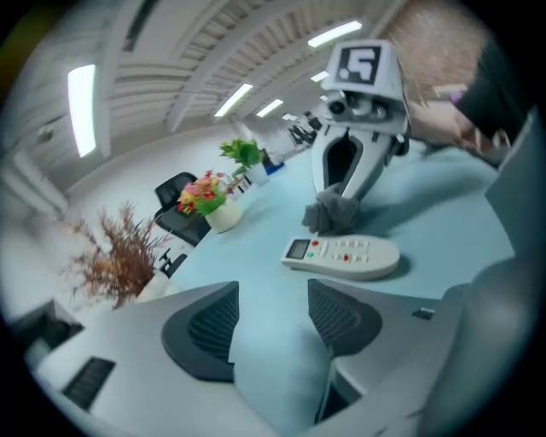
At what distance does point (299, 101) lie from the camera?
13.437 ft

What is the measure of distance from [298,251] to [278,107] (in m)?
6.178

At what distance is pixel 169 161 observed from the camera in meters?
2.340

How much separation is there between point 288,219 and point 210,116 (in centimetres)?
487.1

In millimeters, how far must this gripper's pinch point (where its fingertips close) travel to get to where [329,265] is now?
51

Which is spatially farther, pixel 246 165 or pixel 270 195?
pixel 246 165

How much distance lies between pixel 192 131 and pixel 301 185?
13.245ft

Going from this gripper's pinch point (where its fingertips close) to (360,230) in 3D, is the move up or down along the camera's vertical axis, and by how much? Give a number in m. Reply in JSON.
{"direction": "up", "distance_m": 0.034}

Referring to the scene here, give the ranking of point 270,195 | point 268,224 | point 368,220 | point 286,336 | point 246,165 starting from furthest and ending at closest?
1. point 246,165
2. point 270,195
3. point 268,224
4. point 368,220
5. point 286,336

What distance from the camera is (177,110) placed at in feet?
6.534

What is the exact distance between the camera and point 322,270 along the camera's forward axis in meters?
0.129

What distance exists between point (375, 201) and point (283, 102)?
6118mm

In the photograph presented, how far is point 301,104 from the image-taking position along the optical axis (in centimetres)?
417.5

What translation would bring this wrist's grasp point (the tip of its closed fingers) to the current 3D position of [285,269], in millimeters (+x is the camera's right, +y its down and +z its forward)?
(10, 21, 63)

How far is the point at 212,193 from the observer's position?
1.086 feet

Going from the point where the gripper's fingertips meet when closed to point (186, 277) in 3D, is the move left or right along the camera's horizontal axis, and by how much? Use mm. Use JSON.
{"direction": "left", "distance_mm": 239}

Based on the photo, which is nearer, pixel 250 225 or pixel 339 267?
pixel 339 267

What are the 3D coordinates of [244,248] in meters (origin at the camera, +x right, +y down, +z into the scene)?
(-0.060, 0.070, 0.270)

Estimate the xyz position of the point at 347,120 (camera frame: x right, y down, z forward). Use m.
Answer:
(0.086, -0.110, 0.117)

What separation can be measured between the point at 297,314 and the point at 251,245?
0.174 meters

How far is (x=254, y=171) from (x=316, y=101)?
580.8 cm

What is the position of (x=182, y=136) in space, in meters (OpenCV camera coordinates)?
(-2.310, -2.082, 2.636)

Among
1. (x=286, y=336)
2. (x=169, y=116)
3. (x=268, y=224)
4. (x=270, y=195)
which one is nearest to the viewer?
(x=286, y=336)

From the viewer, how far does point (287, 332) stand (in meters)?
0.103

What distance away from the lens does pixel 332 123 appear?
0.134 m

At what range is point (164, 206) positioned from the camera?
709 millimetres

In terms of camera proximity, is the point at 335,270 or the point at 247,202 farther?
the point at 247,202
